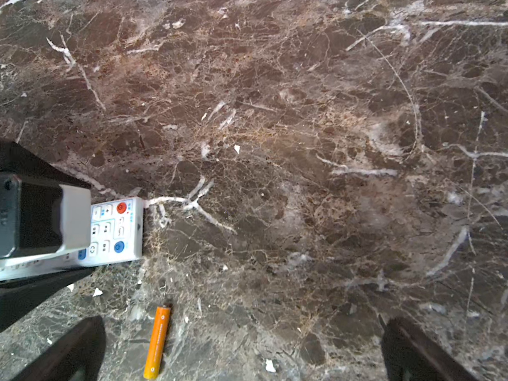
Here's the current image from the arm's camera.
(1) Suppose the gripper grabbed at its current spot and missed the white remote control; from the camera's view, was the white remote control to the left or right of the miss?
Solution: left
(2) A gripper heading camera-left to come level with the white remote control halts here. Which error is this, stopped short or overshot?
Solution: stopped short
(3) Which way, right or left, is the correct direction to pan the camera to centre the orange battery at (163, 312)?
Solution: left
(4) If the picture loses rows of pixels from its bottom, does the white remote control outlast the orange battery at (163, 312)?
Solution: yes
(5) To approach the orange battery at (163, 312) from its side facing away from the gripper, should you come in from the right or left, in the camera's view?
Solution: left
